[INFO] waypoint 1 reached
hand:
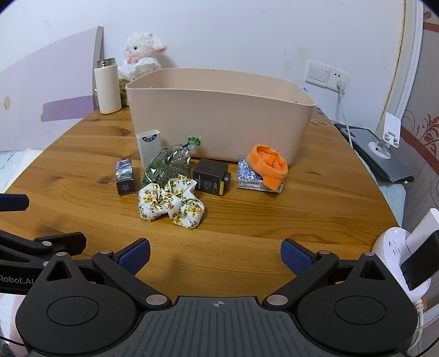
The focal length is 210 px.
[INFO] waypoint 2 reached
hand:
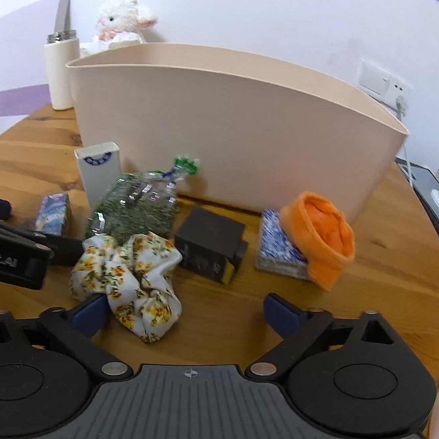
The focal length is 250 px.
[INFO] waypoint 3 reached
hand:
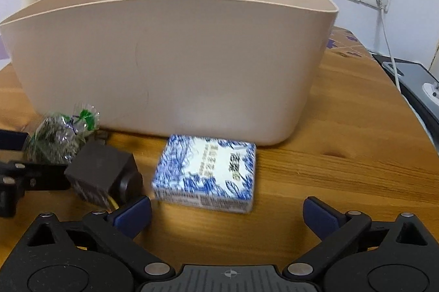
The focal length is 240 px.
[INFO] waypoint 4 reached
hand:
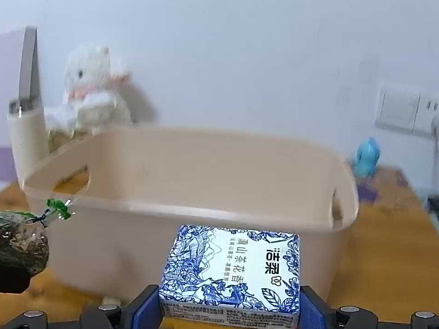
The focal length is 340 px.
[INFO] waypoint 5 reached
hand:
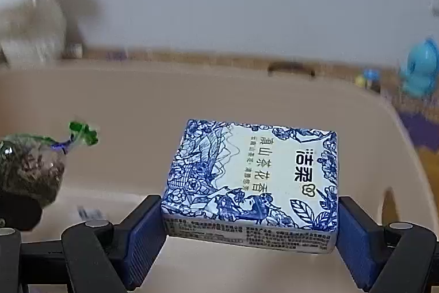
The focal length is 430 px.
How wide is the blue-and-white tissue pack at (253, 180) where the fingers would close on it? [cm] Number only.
5.6
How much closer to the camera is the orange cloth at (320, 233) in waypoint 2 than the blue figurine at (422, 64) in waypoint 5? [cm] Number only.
34.1
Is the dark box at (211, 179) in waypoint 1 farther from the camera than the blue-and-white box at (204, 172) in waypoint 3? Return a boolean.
True
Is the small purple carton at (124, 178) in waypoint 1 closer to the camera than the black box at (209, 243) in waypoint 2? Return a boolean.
False
